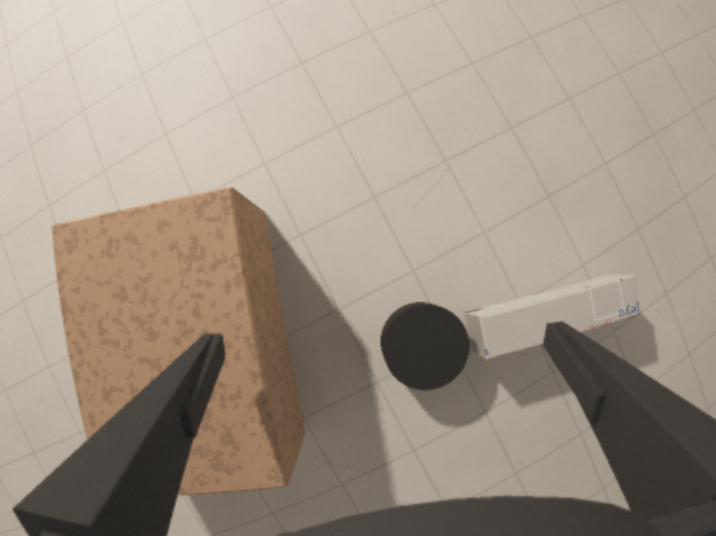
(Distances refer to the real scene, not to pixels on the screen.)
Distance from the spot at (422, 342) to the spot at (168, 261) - 3.8 inches
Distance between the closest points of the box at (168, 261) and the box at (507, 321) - 3.0 inches
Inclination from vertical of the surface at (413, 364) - 90 deg
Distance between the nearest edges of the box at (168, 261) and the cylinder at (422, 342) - 1.5 inches
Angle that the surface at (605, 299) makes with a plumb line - 90 deg
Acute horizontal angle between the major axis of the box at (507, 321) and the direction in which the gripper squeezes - 10 deg
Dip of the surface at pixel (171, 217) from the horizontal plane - 0 deg
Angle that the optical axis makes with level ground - 89 deg
